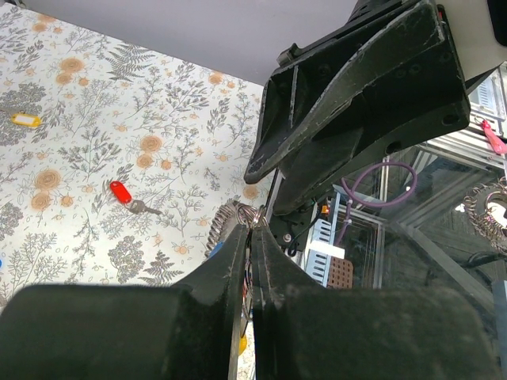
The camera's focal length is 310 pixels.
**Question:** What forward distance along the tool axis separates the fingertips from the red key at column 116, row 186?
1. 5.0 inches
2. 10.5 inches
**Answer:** 2

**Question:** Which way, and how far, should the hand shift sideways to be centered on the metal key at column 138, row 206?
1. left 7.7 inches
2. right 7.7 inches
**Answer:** 1

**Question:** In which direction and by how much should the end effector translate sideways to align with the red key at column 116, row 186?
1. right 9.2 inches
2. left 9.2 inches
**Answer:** 2

